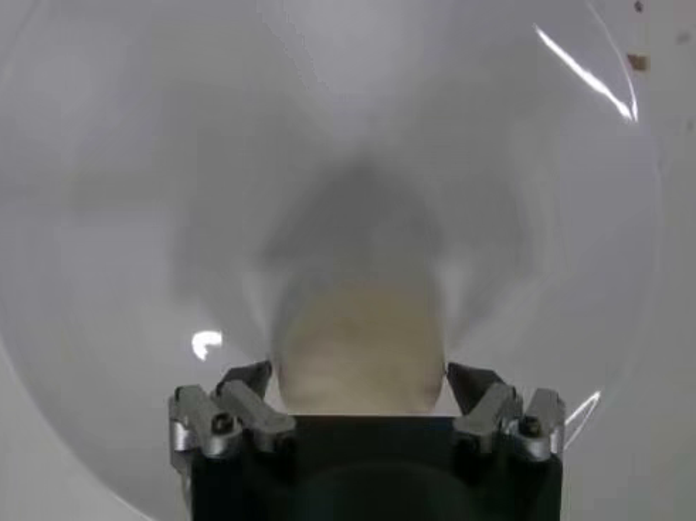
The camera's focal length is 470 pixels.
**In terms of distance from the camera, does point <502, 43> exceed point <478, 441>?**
Yes

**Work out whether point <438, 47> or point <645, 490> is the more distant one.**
Point <645, 490>

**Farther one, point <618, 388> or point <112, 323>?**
Point <618, 388>

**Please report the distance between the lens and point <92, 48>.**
Approx. 20.5 centimetres

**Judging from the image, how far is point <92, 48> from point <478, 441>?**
Approx. 22.6 centimetres

